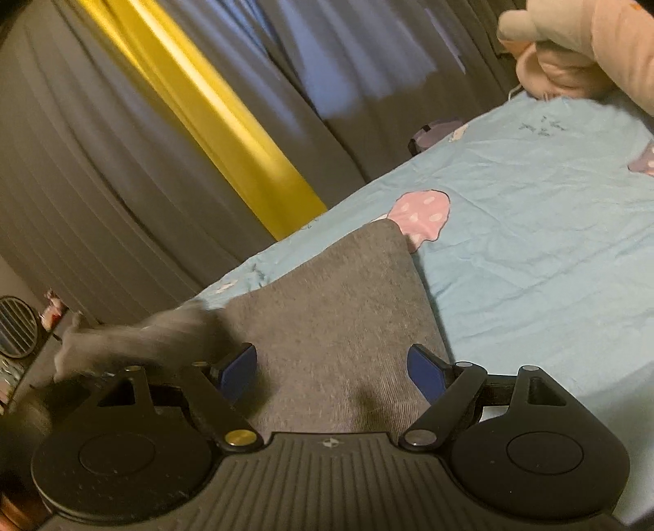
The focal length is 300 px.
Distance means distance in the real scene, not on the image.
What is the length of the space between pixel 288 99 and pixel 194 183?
527mm

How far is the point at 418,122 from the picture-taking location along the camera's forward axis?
1.141 metres

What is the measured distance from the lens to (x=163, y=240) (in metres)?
1.294

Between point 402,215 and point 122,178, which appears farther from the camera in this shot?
point 122,178

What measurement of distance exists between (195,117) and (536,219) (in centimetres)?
126.3

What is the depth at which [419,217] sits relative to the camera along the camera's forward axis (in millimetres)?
366

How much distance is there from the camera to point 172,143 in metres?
1.088

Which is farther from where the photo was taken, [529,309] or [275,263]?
[275,263]

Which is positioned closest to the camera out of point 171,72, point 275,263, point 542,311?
point 542,311

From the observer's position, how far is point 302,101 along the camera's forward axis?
40.70 inches

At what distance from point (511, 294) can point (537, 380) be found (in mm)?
163

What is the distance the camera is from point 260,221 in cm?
129.9

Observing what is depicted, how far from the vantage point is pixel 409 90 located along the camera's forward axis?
107.4cm

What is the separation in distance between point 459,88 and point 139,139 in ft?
4.619

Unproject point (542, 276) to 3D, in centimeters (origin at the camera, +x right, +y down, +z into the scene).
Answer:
(16.9, -0.1, 20.4)

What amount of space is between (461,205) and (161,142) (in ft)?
4.132

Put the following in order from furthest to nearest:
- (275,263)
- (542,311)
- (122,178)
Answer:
(122,178) → (275,263) → (542,311)

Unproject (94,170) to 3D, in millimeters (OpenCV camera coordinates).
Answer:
(-1162, -521, 1088)

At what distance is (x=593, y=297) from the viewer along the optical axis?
16.1cm

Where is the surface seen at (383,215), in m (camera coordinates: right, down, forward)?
(0.073, -0.088, 0.427)

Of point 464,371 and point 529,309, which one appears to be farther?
point 529,309

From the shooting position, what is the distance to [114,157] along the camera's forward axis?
42.28 inches

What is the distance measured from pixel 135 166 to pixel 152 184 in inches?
4.89
